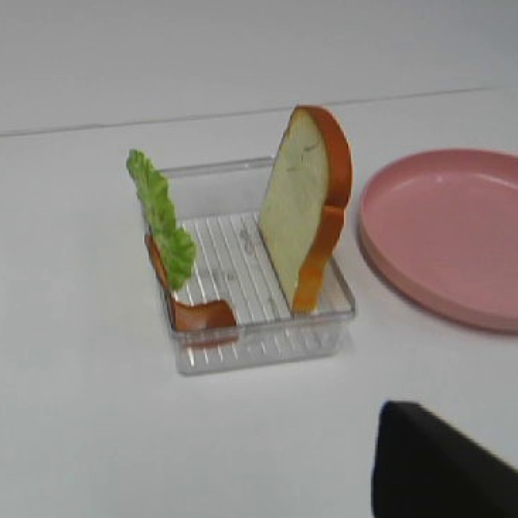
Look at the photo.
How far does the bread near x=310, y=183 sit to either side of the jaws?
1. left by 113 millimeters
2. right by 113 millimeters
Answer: 2
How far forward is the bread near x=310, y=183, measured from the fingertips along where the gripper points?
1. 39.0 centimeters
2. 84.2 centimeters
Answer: 1
